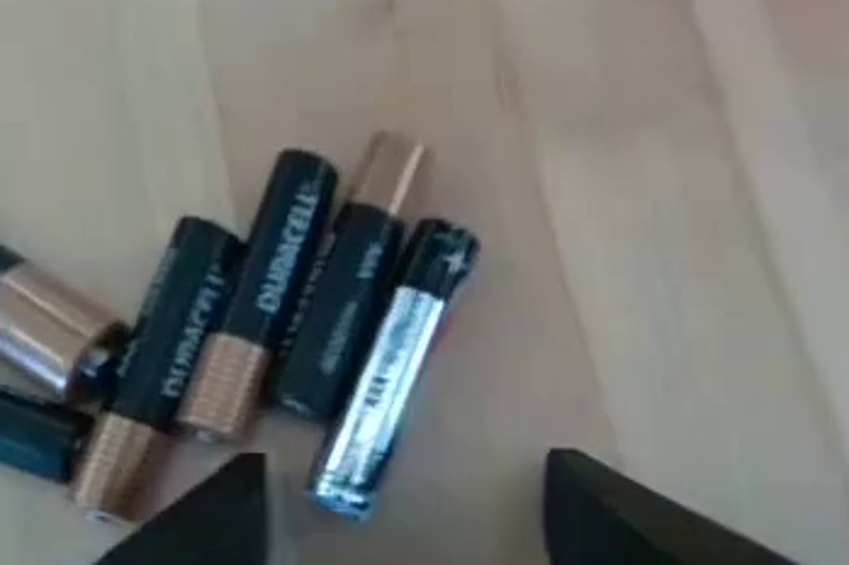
- finger alignment to the battery at pixel (441, 247) (centimetres; count right and down as positive): (0, -3)
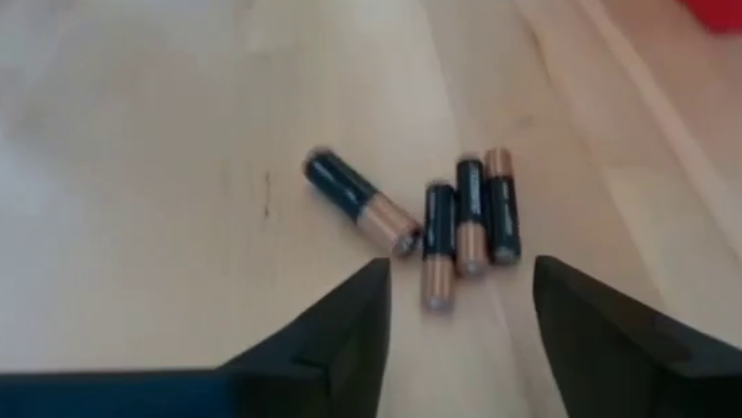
- finger alignment to the battery at pixel (387, 223) (centimetres; count right and down as positive): (-2, 0)
